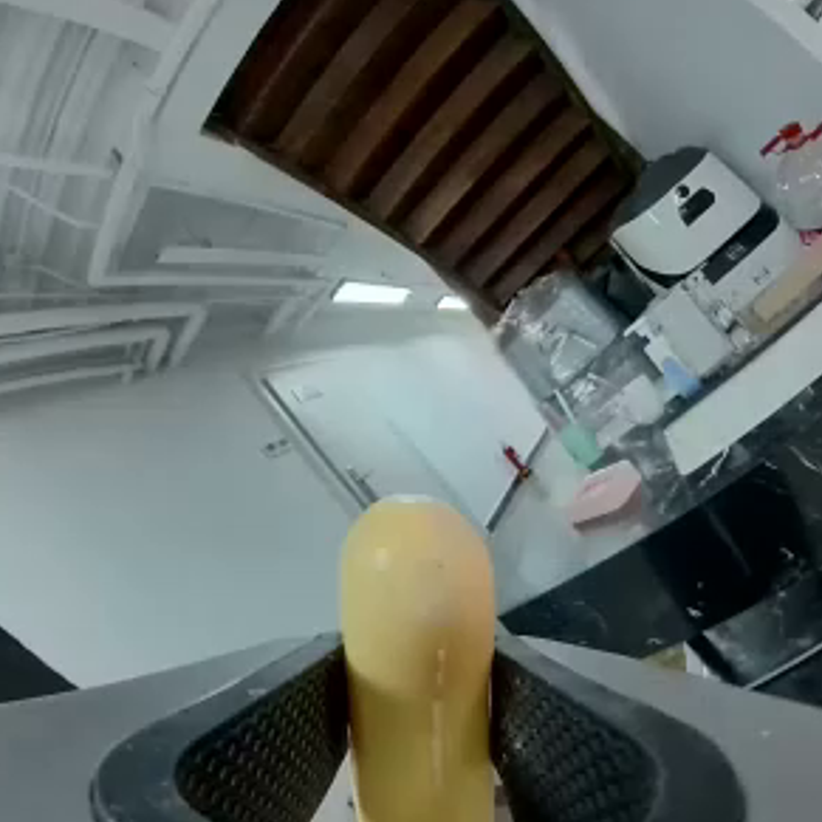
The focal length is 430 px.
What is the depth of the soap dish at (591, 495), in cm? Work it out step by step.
True size ≈ 11.8 cm
Edges: (568, 518), (637, 472)
Size in pixels = √((637 − 568)² + (518 − 472)²) = 83 px
Distance from the camera = focal length × true size / size in pixels = 430 × 11.8 / 83 = 61.1 cm
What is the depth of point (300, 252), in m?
2.72
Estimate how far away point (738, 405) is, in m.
0.52
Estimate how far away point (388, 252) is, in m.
3.75
